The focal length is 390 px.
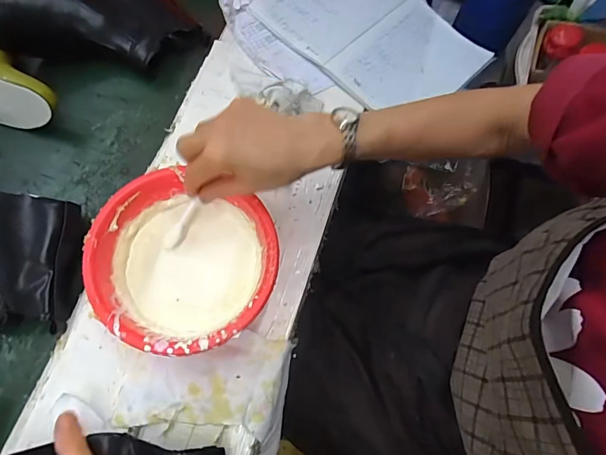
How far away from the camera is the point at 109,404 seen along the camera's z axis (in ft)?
1.29

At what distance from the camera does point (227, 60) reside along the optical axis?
0.56 meters

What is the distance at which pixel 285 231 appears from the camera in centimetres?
48.3

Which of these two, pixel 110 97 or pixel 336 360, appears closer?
pixel 336 360

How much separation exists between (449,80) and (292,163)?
1.183 ft

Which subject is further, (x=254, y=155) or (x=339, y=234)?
(x=339, y=234)

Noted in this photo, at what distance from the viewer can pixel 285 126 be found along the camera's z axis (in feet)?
1.13

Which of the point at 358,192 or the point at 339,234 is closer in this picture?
the point at 339,234

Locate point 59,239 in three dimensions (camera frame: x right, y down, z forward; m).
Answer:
(-0.281, 0.014, 0.426)

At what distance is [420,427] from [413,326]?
10.1cm

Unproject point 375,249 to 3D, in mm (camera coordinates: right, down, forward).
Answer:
(95, 30, 532)

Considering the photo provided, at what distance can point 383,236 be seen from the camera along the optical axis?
54.1cm

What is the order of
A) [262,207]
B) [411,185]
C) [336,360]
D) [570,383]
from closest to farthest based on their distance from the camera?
1. [570,383]
2. [262,207]
3. [336,360]
4. [411,185]

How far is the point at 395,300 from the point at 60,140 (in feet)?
1.68

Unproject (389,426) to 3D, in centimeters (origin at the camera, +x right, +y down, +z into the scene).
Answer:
(9.3, 21.6, 43.8)

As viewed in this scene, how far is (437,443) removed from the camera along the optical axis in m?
0.40

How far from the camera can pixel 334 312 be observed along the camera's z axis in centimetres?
50.8

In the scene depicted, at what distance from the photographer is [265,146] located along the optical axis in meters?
0.34

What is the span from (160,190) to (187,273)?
99mm

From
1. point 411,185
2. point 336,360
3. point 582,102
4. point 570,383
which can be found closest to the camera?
point 570,383

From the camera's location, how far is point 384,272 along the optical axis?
0.50 meters

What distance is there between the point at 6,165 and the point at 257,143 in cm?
42.7

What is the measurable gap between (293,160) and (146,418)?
0.989 ft
